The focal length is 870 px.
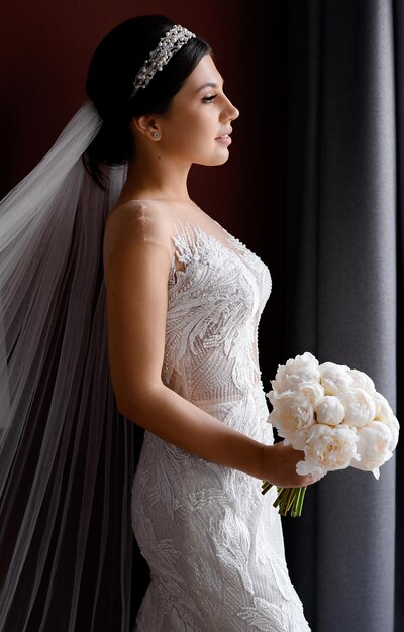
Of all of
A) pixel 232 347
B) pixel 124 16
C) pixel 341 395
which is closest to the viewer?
pixel 341 395

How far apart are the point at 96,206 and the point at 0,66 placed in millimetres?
421

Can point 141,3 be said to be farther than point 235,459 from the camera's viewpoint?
Yes

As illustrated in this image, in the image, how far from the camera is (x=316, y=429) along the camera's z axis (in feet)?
5.34

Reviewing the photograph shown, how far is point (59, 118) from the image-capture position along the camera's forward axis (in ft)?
7.58

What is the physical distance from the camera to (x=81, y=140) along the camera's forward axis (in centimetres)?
204

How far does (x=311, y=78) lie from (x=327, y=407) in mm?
1320

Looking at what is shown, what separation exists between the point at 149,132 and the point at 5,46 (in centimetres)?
46

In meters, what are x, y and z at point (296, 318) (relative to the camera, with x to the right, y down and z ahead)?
(0.29, 0.01, 2.69)

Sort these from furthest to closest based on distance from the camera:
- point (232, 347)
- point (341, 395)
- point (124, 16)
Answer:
point (124, 16)
point (232, 347)
point (341, 395)

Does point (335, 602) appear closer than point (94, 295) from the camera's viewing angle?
No

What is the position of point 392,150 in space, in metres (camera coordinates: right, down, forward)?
(0.55, -0.47, 2.50)

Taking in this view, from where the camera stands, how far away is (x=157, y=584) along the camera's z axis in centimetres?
204

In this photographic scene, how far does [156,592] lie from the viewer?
6.74ft

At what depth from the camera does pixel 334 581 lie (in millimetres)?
2584

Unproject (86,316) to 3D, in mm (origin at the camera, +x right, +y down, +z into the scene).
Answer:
(-285, 1, 2150)

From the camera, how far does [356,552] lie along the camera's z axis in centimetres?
256

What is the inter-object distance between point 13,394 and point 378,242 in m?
1.13

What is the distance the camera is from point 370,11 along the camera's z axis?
8.02 feet

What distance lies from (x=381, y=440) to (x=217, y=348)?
0.48 meters

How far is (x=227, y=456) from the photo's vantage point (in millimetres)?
1859

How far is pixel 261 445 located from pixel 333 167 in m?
1.05
